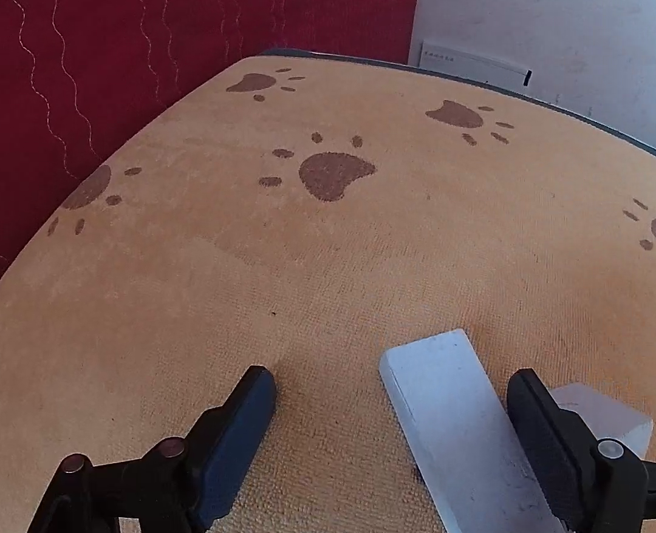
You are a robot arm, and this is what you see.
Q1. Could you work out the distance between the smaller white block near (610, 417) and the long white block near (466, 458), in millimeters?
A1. I'd say 50 millimeters.

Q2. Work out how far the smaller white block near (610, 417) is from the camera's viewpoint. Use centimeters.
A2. It's roughly 8.5 centimeters from the lens.

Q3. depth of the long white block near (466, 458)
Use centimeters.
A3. The camera is 9.2 centimeters from the long white block near (466, 458).

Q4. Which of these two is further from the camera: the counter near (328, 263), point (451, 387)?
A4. It would be the counter near (328, 263).

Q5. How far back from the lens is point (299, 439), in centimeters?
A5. Point (299, 439) sits about 11.1 centimeters away.

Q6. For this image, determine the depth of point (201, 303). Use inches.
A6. That's 5.7 inches.

